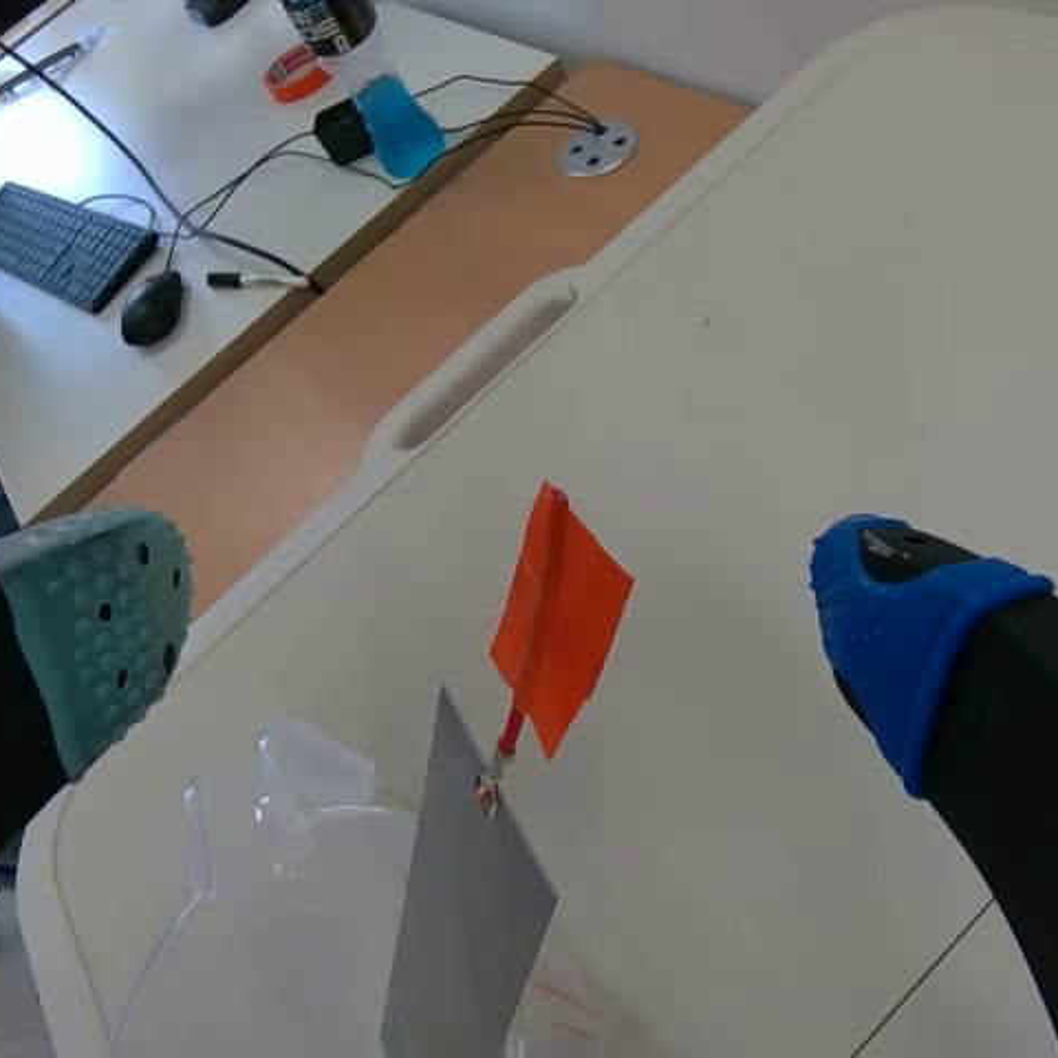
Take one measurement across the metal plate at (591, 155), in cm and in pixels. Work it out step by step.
Physical size ≈ 7.2 cm
Opposite edges: (563, 165), (636, 134)
Apparent size = sqrt((636 - 563)^2 + (165 - 134)^2) = 79 px
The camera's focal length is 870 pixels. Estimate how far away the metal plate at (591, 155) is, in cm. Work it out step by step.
Depth = focal length * physical size / apparent size = 870 * 7.2 / 79 = 79.3 cm
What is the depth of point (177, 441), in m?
0.791
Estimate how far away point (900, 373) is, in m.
0.302
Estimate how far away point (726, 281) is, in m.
0.351
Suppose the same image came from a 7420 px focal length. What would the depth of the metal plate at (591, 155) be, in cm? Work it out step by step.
Depth = focal length * physical size / apparent size = 7420 * 7.2 / 79 = 676.3 cm
